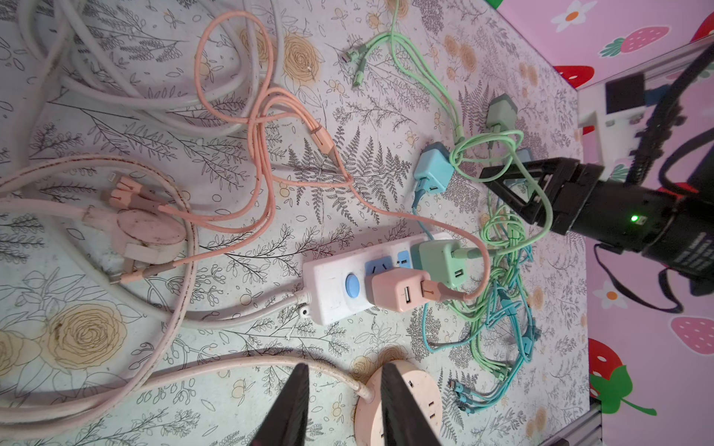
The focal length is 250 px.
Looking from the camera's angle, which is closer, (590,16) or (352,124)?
(352,124)

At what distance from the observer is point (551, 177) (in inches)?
9.81

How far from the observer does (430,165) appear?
0.972 feet

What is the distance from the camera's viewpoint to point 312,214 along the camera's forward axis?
0.244m

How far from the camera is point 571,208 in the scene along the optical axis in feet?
0.781

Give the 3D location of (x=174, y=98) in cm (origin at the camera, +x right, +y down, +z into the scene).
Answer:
(-11.9, -8.8, 17.3)

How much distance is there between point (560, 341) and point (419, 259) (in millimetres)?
471

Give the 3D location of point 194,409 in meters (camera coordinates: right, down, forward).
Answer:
(-0.115, 0.124, 0.188)

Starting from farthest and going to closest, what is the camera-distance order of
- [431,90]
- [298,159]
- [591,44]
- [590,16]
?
[591,44] → [590,16] → [431,90] → [298,159]

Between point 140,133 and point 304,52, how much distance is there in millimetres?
160

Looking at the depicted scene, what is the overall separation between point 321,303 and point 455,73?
1.204 ft

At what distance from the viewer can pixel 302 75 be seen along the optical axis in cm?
24.5

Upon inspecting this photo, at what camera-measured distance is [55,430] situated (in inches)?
5.76

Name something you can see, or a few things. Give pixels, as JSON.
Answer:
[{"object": "pink cable", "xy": [322, 139]}]

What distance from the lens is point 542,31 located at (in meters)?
0.511

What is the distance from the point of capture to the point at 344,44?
27.1 centimetres

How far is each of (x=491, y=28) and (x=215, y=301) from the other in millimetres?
562

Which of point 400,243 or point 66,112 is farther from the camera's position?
point 400,243
